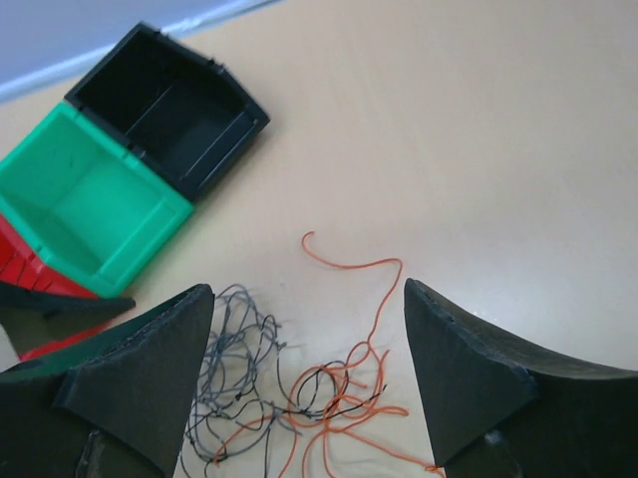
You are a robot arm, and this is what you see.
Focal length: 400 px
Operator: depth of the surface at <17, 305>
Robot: Approximately 0.224 m
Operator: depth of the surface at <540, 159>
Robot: Approximately 0.357 m
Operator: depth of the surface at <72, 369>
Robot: Approximately 0.070 m
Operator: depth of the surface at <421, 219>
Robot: Approximately 0.362 m
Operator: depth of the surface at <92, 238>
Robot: Approximately 0.434 m
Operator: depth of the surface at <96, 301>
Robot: Approximately 0.285 m
